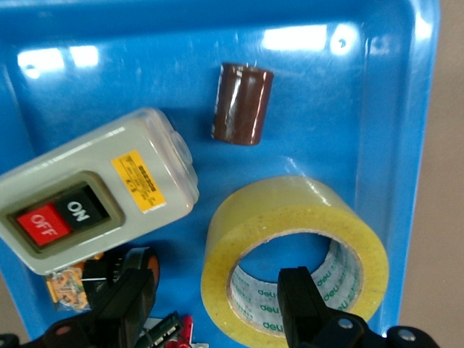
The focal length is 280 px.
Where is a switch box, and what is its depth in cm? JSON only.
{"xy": [121, 181], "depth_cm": 13.8}
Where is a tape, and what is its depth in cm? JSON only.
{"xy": [272, 208], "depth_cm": 15.3}
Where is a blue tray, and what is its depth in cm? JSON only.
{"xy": [84, 61], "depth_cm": 16.4}
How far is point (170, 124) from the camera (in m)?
0.17
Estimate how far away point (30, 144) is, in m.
0.18
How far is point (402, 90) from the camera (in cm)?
15.4
